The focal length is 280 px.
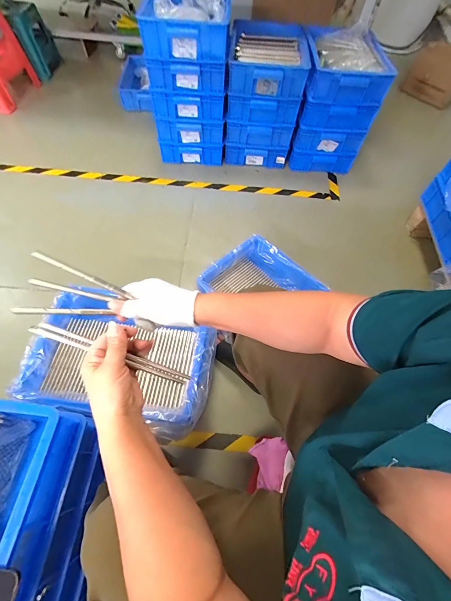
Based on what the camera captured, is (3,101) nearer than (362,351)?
No

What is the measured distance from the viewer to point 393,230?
129.6 centimetres

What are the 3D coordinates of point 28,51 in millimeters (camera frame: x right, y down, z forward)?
(-1013, -1281, 1428)

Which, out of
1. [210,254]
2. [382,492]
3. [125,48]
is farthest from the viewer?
[125,48]

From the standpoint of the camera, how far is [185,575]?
261mm

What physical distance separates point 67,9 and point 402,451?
8.948ft

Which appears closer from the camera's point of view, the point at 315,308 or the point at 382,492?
the point at 382,492

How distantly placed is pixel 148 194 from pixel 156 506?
118.9 centimetres

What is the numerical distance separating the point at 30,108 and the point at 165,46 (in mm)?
1282

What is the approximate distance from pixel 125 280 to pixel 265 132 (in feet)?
2.764

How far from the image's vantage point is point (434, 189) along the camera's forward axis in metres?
1.015

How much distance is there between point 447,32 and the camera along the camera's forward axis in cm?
163.2

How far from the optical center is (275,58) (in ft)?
3.788

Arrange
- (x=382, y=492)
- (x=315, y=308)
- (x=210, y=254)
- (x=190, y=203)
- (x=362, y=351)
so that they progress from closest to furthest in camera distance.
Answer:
(x=382, y=492), (x=362, y=351), (x=315, y=308), (x=210, y=254), (x=190, y=203)

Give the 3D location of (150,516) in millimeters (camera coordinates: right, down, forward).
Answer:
(-75, 214, 276)

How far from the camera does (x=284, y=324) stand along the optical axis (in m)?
0.404

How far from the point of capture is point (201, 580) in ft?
0.863

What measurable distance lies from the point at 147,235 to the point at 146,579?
892mm

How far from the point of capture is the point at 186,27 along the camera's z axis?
0.871 metres

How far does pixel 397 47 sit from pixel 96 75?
208.0 cm

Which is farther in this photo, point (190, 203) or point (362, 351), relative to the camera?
point (190, 203)

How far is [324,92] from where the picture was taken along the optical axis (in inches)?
39.57

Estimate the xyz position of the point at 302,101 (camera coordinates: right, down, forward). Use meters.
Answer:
(0.289, -0.749, 1.049)
